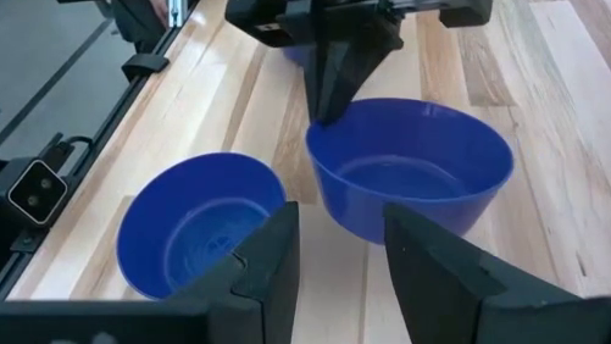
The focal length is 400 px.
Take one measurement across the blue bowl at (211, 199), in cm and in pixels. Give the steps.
True size ≈ 11.7 cm
Edges: (123, 274), (256, 160)
Size in the image = √((256 − 123)² + (274 − 160)²) = 175 px
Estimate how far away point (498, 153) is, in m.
0.232
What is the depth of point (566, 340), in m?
0.043
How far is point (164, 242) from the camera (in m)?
0.303
